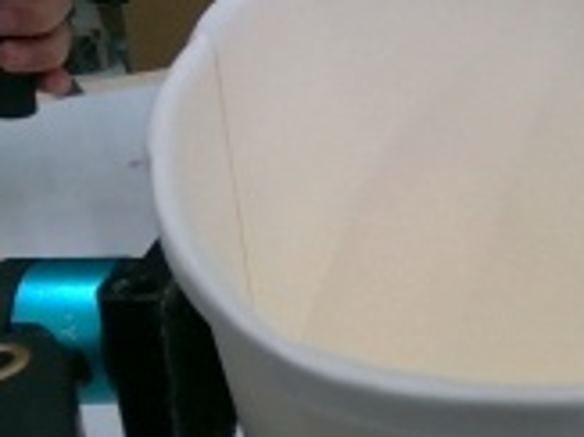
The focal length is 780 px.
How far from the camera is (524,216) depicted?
0.10 metres

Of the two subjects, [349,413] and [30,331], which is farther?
[30,331]

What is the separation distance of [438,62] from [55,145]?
0.46 m

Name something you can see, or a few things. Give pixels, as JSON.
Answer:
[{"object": "cup", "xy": [517, 363]}]

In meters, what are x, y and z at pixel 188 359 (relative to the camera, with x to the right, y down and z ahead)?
(-0.010, 0.015, 0.082)

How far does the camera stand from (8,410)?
67 millimetres

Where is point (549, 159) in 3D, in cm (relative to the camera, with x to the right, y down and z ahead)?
(3.2, -0.7, 9.5)

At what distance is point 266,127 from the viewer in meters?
0.09

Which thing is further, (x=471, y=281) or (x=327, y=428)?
(x=471, y=281)

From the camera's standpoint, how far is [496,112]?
94 mm

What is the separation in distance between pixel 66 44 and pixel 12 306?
0.32 meters

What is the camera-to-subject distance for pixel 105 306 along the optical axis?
0.08 metres

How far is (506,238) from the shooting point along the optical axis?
0.10m

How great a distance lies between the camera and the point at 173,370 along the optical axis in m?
0.08

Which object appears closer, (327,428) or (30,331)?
(327,428)

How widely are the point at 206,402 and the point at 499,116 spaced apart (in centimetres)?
4.8

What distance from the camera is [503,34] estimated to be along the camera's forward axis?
90 millimetres
